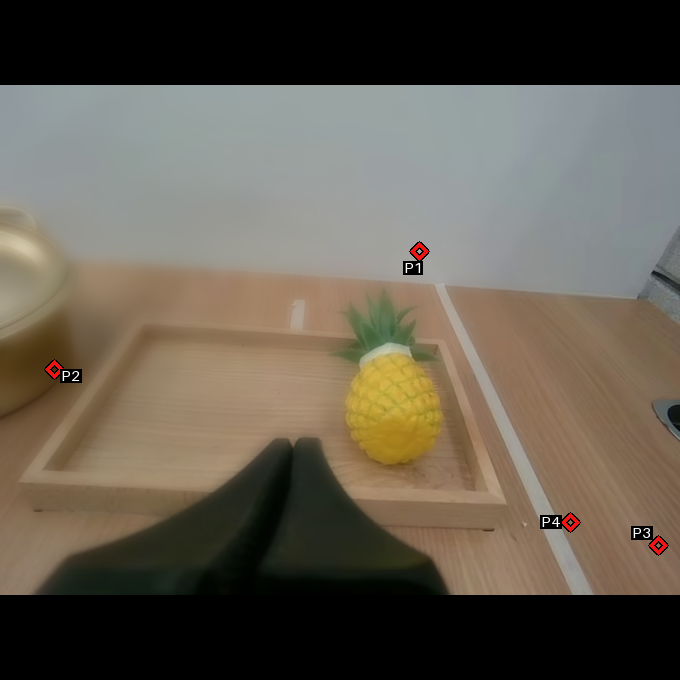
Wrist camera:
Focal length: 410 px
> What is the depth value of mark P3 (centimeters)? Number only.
24.1
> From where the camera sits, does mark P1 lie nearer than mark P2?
No
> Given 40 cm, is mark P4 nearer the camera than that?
Yes
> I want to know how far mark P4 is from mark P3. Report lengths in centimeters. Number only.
4.9
